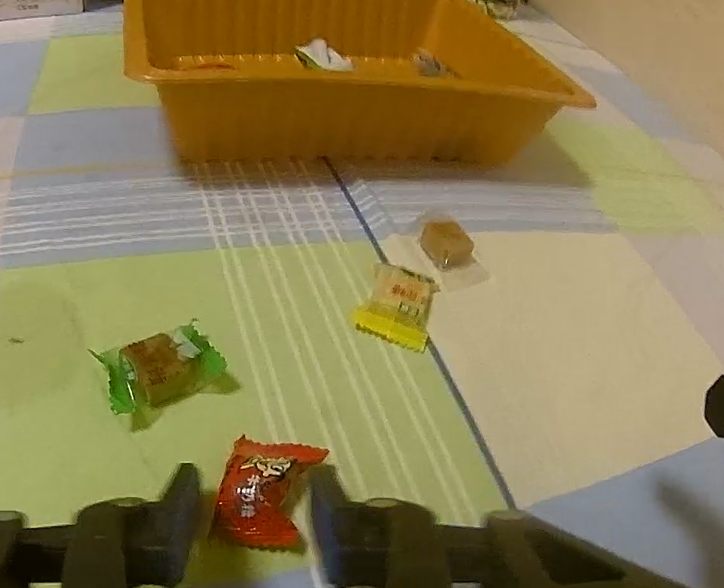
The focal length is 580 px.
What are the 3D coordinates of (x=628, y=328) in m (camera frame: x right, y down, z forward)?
(0.142, 0.016, 0.281)

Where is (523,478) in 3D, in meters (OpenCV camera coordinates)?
(0.063, 0.067, 0.203)

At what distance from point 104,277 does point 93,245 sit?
0.89 inches

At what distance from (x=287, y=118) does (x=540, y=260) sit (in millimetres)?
152

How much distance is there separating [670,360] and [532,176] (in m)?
0.154

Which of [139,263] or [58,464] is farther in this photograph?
[139,263]

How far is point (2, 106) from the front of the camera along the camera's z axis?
30.9cm

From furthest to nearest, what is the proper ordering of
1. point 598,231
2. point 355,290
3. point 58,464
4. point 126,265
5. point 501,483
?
point 598,231 → point 355,290 → point 126,265 → point 501,483 → point 58,464

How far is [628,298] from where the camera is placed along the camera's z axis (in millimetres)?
299

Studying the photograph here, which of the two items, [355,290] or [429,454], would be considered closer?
[429,454]

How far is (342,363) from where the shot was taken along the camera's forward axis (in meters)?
0.224

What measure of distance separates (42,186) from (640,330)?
321 mm

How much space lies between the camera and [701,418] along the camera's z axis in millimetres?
247

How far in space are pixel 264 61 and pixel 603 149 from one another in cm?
28.0

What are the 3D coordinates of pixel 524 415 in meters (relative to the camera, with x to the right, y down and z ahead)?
(0.067, 0.048, 0.225)

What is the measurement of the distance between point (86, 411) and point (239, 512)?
2.68 inches

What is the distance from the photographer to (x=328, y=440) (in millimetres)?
196

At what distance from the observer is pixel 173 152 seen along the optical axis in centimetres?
30.2

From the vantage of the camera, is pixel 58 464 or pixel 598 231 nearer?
pixel 58 464

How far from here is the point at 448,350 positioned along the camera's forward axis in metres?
0.241

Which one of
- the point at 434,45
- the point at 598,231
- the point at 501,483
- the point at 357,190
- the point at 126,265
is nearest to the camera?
the point at 501,483

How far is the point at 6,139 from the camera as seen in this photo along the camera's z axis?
283mm

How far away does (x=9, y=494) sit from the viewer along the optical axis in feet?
0.489
